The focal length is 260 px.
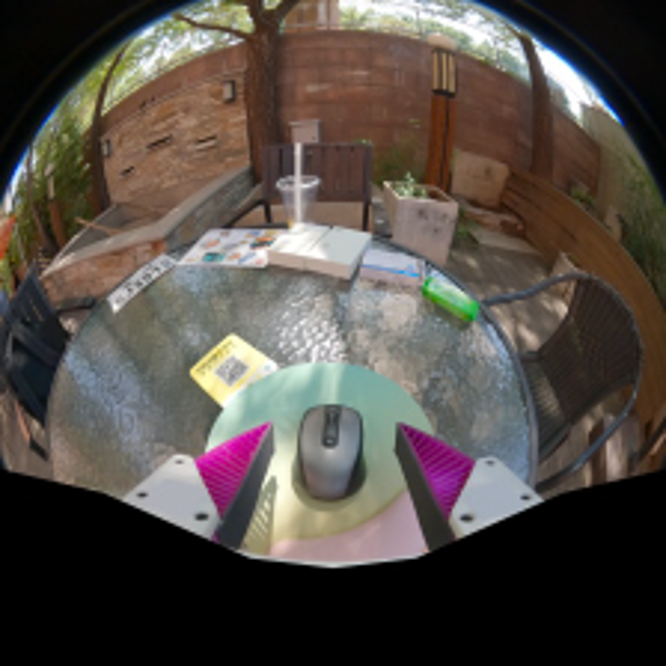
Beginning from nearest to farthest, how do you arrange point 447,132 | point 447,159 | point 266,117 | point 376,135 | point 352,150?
point 352,150 < point 447,132 < point 447,159 < point 266,117 < point 376,135

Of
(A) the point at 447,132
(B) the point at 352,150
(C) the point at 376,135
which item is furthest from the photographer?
(C) the point at 376,135

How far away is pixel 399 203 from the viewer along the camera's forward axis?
5.083 feet

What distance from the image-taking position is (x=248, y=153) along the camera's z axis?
99.03 inches

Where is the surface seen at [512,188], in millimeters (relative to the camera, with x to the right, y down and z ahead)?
(2413, -1929, 2432)

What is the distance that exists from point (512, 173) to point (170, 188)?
4.742 m

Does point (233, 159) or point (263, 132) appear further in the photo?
point (233, 159)

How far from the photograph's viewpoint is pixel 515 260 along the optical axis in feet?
6.722

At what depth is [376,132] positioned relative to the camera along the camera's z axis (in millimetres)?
2408

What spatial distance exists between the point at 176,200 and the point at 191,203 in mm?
1813

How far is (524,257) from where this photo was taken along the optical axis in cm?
213.5

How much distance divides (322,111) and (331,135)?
0.360 meters

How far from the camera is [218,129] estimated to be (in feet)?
7.309

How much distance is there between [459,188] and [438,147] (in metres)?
1.367

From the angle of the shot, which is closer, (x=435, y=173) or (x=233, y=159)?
(x=435, y=173)

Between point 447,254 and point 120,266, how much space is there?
2.595m

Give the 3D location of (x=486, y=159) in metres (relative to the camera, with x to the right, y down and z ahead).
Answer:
(2.003, -2.271, 2.360)

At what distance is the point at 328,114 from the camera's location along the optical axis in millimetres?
2271

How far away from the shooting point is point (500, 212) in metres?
2.634

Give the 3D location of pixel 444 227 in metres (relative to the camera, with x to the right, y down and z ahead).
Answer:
(0.811, -0.765, 1.672)

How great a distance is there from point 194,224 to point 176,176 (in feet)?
6.577

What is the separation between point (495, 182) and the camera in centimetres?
257.3

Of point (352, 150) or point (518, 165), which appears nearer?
point (352, 150)
